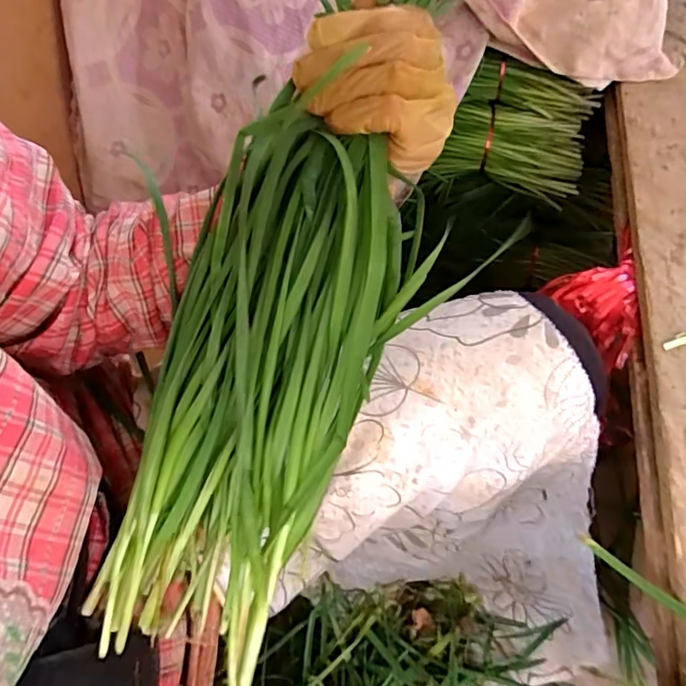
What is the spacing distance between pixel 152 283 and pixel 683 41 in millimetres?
655

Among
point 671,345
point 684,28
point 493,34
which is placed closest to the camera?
point 671,345

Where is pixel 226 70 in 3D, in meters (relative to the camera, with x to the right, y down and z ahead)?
(-0.141, -0.329, 0.560)

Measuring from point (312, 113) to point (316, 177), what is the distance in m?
0.038

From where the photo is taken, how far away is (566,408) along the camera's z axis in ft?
1.092

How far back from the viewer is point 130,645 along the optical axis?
0.286 metres

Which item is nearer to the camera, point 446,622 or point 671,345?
point 671,345

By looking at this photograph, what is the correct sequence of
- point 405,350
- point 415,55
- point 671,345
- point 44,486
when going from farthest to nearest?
1. point 671,345
2. point 405,350
3. point 44,486
4. point 415,55

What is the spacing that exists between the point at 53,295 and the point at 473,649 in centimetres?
59.8

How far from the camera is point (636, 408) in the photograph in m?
0.392

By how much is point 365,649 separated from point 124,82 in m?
0.750

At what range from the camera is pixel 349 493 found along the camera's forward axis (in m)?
0.350

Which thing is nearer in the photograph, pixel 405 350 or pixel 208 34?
pixel 405 350

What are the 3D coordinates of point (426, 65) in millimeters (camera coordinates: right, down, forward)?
(40, -134, 228)

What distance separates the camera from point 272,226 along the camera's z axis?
0.247m

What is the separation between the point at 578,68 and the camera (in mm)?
509

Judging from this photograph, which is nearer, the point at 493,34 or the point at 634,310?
the point at 634,310

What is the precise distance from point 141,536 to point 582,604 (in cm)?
46.9

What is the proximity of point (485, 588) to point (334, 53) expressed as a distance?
0.608 m

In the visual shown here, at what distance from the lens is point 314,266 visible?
248mm

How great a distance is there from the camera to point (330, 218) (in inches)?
9.44

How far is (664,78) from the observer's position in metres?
0.524

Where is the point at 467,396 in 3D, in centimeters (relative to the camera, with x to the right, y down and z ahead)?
(7.7, 2.9, 33.2)
